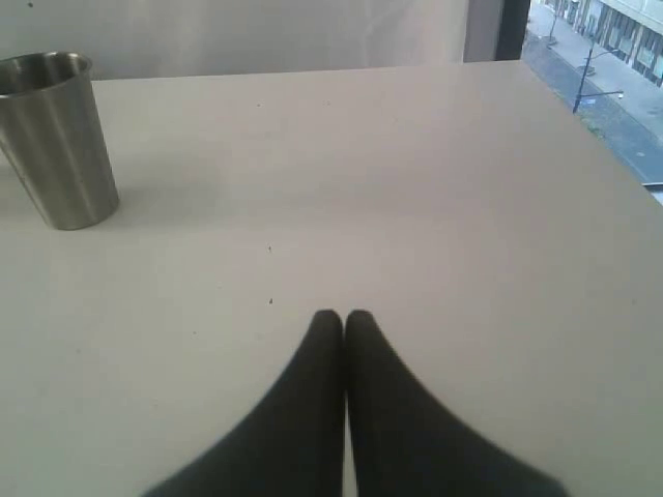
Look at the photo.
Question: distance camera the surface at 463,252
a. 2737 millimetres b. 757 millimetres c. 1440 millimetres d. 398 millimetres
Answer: d

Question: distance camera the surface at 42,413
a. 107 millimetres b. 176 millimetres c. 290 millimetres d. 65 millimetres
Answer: c

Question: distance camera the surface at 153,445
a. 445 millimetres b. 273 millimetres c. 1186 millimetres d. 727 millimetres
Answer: b

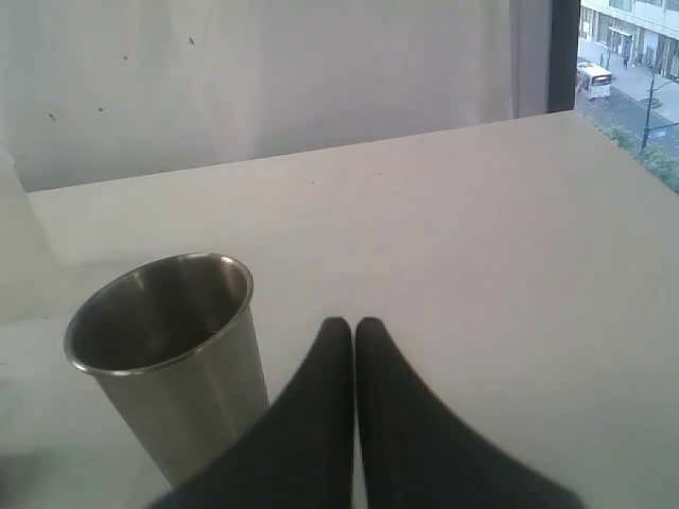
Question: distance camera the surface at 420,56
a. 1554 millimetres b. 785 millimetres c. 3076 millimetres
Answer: b

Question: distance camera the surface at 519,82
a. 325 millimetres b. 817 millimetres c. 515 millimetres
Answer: b

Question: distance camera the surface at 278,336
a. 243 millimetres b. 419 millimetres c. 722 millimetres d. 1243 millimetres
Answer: b

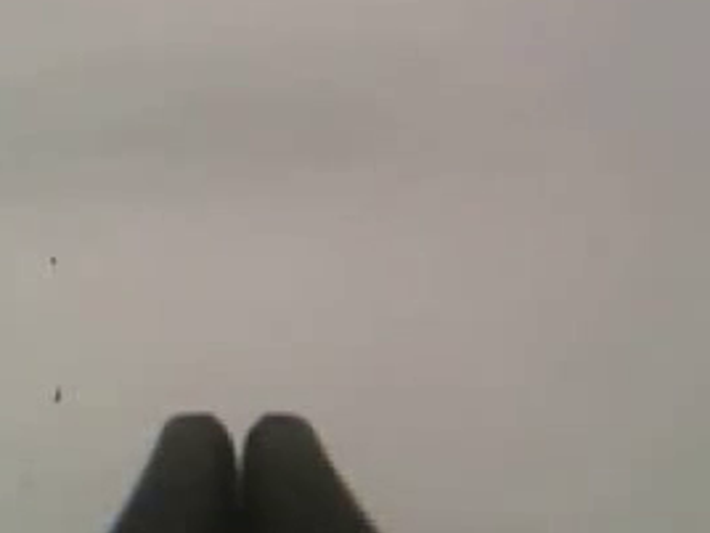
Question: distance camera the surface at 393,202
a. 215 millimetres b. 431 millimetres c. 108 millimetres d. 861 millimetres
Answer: b

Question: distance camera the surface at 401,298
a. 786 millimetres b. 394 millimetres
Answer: b

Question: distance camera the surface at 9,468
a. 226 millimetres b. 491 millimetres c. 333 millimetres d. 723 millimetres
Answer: c

